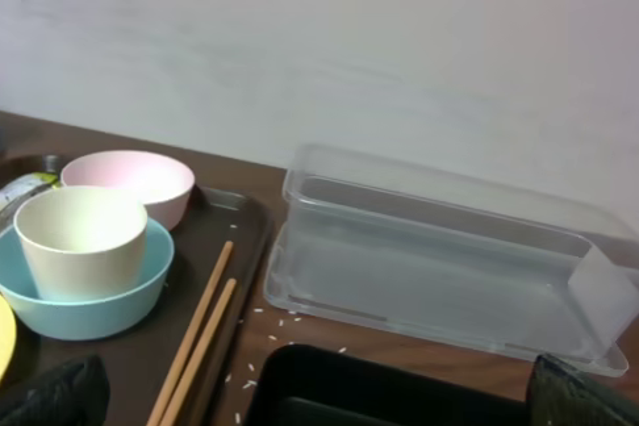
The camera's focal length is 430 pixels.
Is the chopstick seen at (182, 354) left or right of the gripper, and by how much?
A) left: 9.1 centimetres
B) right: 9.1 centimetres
A

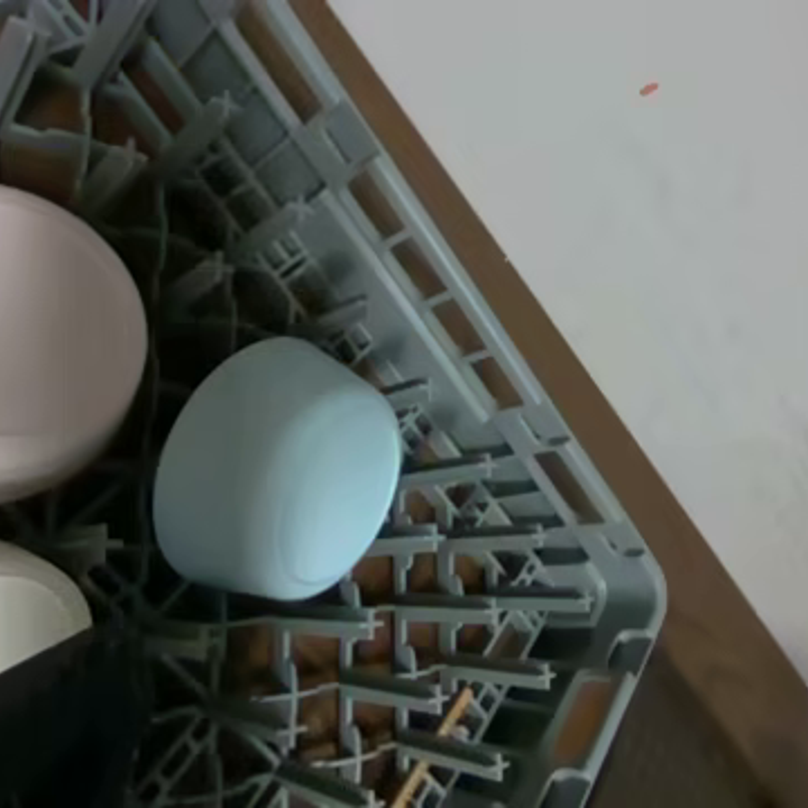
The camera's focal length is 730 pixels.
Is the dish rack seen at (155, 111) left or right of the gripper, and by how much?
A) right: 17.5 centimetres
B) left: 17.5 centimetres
B

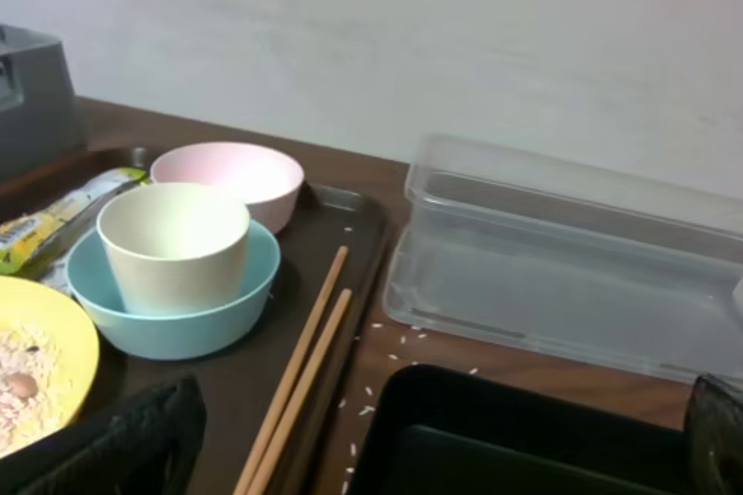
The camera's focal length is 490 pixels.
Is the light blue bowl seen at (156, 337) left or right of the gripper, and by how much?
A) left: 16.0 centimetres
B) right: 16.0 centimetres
A

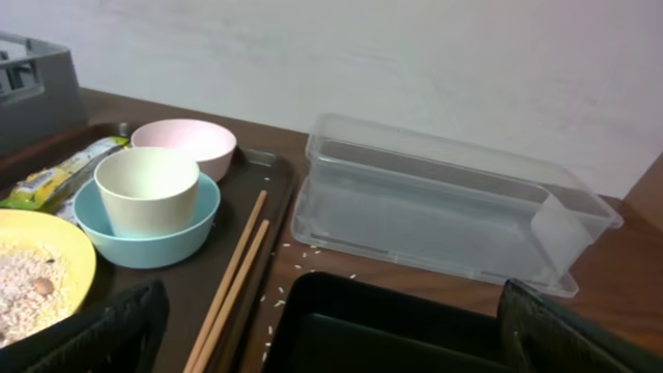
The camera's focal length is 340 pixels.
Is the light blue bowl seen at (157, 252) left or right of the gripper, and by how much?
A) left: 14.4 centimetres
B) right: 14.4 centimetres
A

